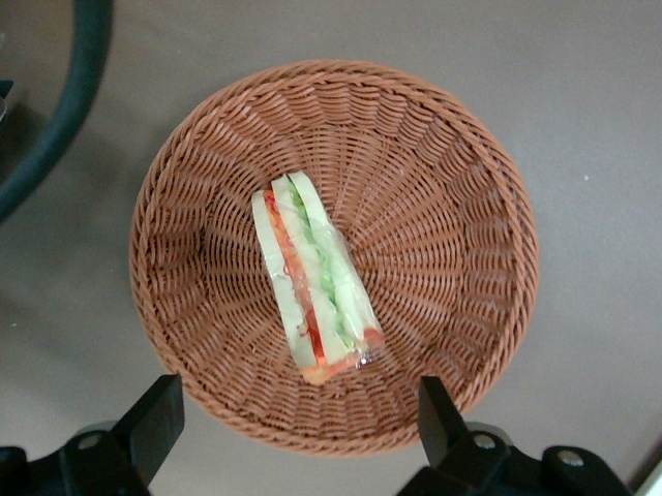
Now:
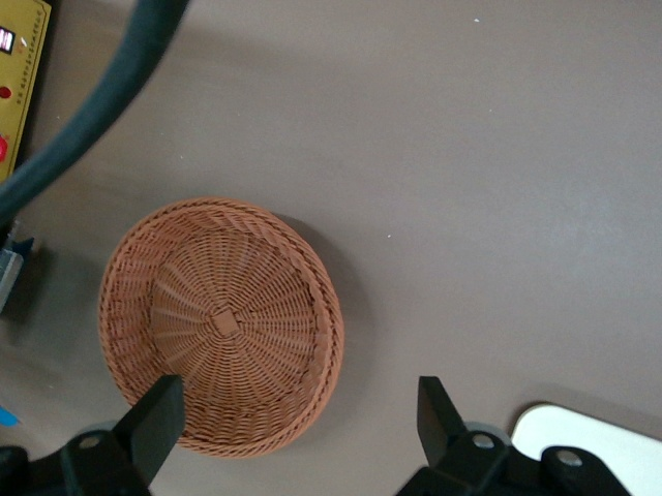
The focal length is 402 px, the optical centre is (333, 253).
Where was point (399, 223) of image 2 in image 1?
[607, 163]
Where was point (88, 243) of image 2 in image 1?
[106, 110]
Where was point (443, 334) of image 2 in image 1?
[620, 318]
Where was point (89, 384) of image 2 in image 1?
[81, 327]
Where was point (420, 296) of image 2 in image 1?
[606, 266]
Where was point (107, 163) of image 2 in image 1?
out of view
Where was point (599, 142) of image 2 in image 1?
out of view
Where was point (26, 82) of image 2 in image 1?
out of view
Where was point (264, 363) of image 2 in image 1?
hidden
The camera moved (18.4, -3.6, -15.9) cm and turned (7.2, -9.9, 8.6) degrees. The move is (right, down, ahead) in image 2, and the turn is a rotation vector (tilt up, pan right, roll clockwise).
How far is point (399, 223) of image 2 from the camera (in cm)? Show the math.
In image 1: (607, 163)
Lens distortion: small
Without the rotation = (607, 163) rotated by (-7.2, 9.9, -8.6) degrees = (697, 156)
Parallax in x = 697 - 399 = 298 px
Pixels from centre = 697 - 333 = 364 px
Depth = (focal length * move right - pixels from centre * move ahead) / parallax = (402 * 18.4 - 364 * (-15.9)) / 298 = (7396.8 - (-5787.6)) / 298 = 13184.4 / 298 = 44.2 cm
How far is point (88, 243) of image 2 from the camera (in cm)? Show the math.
In image 1: (106, 110)
Lens distortion: small
Without the rotation = (106, 110) rotated by (-7.2, 9.9, -8.6) degrees = (182, 200)
Parallax in x = 182 - 88 = 94 px
Pixels from centre = 182 - 333 = -151 px
Depth = (focal length * move right - pixels from centre * move ahead) / parallax = (402 * 18.4 - (-151) * (-15.9)) / 94 = (7396.8 - 2400.9) / 94 = 4995.9 / 94 = 53.1 cm
